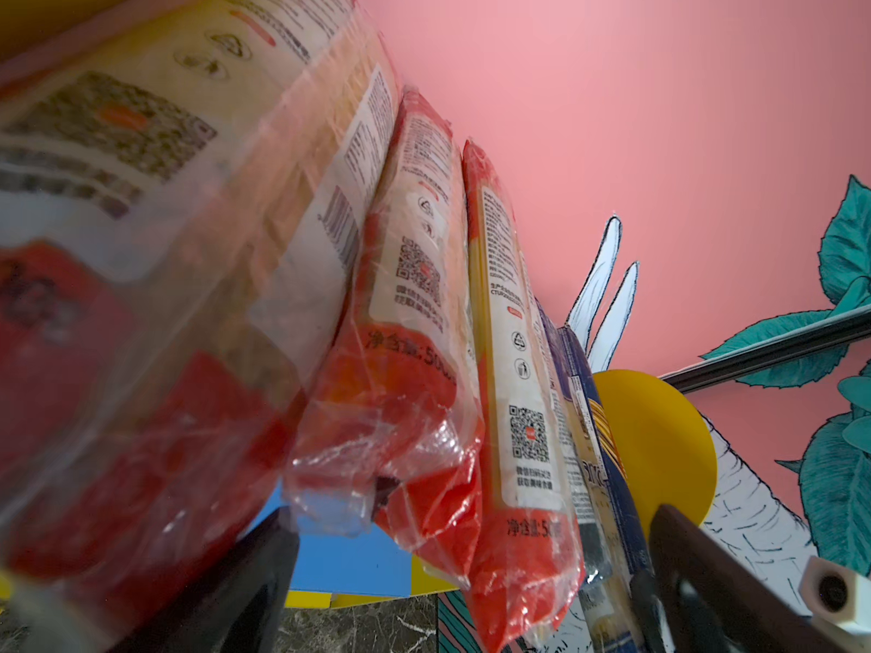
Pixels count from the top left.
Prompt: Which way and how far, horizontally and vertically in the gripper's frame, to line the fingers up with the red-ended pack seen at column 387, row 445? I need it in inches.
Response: 0.8 inches to the left; 0.8 inches up

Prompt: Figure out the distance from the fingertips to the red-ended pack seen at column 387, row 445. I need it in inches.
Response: 1.2 inches

